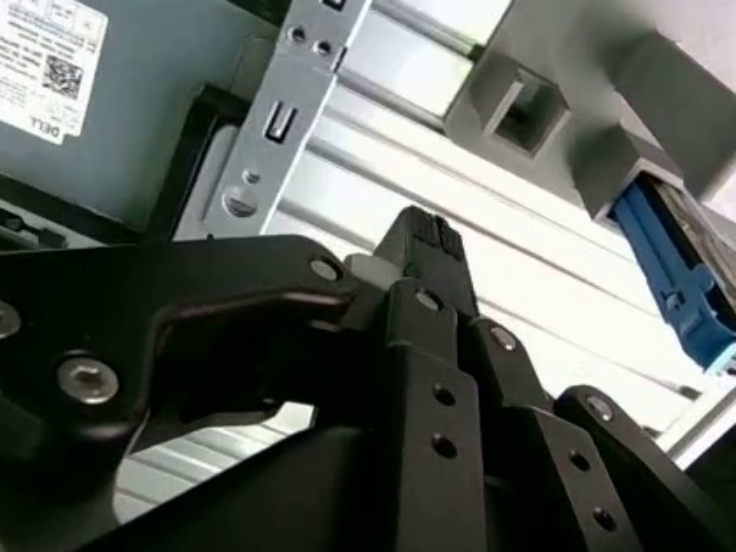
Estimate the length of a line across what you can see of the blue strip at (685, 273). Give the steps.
Actual size: about 2.1 cm
Endpoints: (653, 290), (703, 265)
Apparent size = sqrt((703 - 653)^2 + (290 - 265)^2) = 56 px
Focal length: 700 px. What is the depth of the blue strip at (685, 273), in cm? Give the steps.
Distance = focal length * actual size / apparent size = 700 * 2.1 / 56 = 26.2 cm
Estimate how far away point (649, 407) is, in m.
0.452
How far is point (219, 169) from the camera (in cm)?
19.2
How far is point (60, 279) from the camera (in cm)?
8.5
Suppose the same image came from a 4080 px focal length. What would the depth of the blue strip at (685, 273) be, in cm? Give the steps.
Distance = focal length * actual size / apparent size = 4080 * 2.1 / 56 = 153.0 cm
